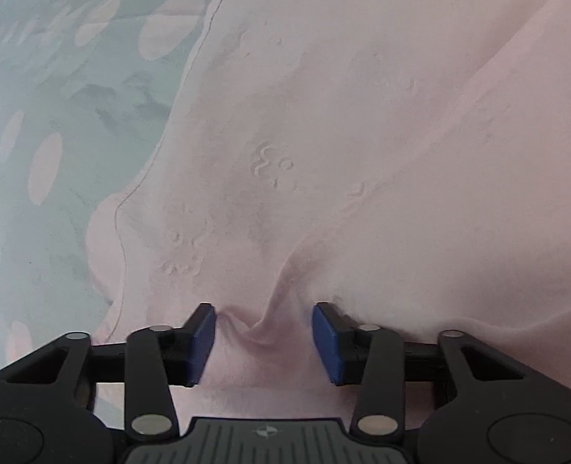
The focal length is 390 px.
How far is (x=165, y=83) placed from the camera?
0.251 metres

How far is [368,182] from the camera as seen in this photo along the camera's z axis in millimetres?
152

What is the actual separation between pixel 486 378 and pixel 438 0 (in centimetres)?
16.7

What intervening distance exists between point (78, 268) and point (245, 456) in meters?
0.251

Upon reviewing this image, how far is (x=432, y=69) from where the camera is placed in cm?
14.8

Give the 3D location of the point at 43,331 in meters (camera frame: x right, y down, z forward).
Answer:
(-0.199, 0.084, 0.268)

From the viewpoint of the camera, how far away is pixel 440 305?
13.2 centimetres

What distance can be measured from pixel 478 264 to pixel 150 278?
0.157 m

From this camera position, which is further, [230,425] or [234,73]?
[234,73]

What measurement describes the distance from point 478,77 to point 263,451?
15.2 cm

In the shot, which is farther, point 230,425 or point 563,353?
point 563,353

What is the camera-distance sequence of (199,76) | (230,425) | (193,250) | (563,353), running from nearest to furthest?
(230,425) < (563,353) < (193,250) < (199,76)

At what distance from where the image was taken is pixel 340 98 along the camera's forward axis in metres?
0.168

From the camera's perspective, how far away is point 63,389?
6.3 centimetres

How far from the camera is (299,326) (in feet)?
0.509

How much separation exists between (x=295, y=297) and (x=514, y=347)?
0.089m

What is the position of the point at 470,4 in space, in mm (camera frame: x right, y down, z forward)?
(89, -106, 144)

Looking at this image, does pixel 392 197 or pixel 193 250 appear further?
pixel 193 250

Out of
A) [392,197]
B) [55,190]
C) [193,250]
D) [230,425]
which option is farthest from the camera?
[55,190]

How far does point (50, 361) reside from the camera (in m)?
0.076

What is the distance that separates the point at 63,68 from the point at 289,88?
31.6 centimetres

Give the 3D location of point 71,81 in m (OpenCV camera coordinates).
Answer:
(-0.215, -0.151, 0.326)

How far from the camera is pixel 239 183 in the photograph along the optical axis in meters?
0.179
